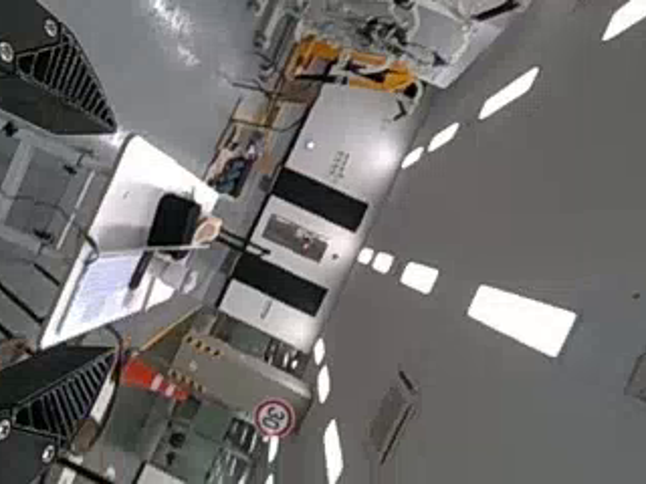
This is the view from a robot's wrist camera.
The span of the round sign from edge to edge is 0.42 meters.
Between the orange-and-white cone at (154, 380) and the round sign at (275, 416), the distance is 1.36 meters.
